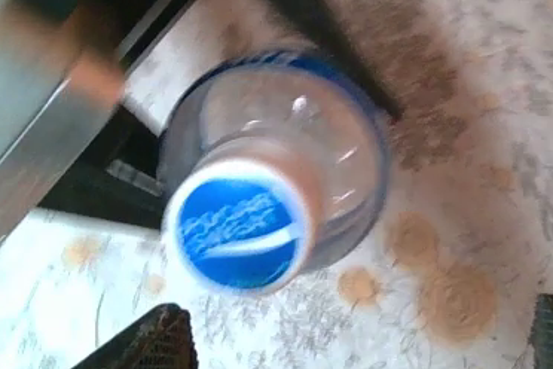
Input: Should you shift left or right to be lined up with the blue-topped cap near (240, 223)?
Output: The blue-topped cap near (240, 223)? left.
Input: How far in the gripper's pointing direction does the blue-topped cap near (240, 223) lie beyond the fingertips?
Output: 2.0 cm in the pointing direction.
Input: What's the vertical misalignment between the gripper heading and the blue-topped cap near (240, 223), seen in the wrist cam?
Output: Looks like 0.6 cm up.
